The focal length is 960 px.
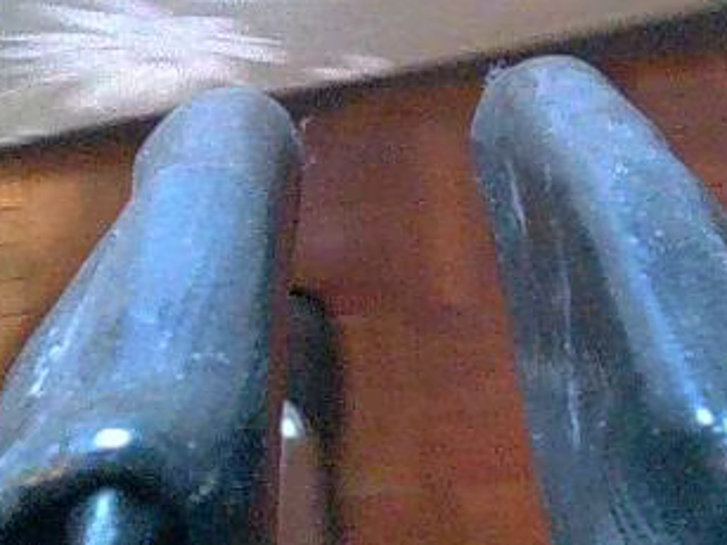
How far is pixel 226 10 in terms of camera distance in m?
0.259

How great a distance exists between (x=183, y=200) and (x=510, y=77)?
0.037m

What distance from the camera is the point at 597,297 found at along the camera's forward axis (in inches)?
2.58

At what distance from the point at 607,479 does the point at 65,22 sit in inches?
9.00

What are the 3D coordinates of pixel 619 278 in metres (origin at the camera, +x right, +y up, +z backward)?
(0.017, 0.000, -0.064)

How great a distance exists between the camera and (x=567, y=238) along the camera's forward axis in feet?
0.235

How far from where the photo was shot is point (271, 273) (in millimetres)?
68

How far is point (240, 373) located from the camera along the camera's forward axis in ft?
0.201

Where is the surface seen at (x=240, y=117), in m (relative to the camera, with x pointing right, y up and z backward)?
(-0.011, 0.014, -0.083)

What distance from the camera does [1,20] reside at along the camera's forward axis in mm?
249

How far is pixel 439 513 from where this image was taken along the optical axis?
2.341 ft

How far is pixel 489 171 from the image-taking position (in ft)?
0.303

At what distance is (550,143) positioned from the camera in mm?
77

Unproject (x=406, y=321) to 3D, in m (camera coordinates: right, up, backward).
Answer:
(0.030, -0.033, -0.680)
